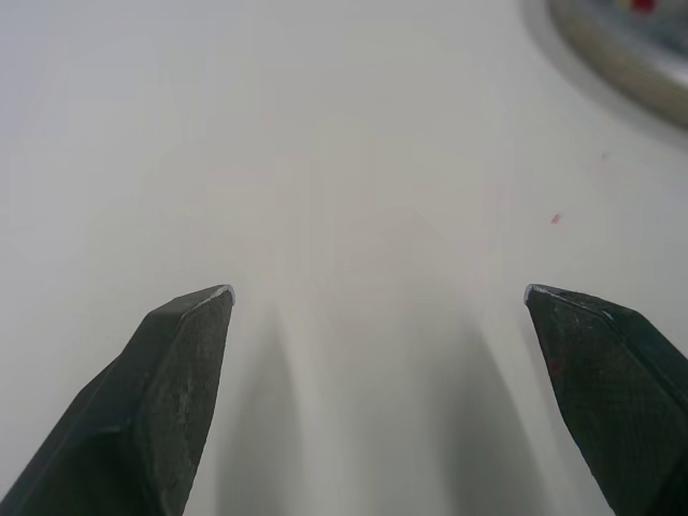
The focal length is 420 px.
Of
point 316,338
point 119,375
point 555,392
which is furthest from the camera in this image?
point 316,338

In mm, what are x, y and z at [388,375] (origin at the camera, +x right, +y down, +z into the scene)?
(11, 32, 114)

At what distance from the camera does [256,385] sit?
0.370 feet

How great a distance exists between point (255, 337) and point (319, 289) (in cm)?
2.3

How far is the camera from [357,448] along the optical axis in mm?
104

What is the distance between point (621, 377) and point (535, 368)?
1.65 inches

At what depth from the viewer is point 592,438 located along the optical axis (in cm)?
7.6

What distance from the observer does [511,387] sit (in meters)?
0.11

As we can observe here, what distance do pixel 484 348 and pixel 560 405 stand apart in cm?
2.7

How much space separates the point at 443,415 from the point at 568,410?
0.03m

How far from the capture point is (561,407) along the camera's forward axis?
0.289 feet

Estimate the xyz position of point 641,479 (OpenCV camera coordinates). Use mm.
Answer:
(44, 34, 64)

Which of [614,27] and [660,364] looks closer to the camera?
[660,364]

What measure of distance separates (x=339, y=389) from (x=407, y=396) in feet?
0.06

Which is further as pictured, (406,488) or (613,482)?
(406,488)

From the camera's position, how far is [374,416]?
0.356 ft

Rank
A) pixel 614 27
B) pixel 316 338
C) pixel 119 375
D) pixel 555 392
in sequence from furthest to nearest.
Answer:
pixel 614 27, pixel 316 338, pixel 555 392, pixel 119 375

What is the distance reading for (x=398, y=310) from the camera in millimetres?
121

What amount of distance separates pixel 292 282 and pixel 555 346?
0.236 feet

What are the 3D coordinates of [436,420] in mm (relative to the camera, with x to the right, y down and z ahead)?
(22, 41, 107)

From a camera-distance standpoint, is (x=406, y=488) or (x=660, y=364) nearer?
(x=660, y=364)

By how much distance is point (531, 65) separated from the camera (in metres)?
0.17

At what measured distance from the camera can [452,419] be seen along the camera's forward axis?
0.11 metres
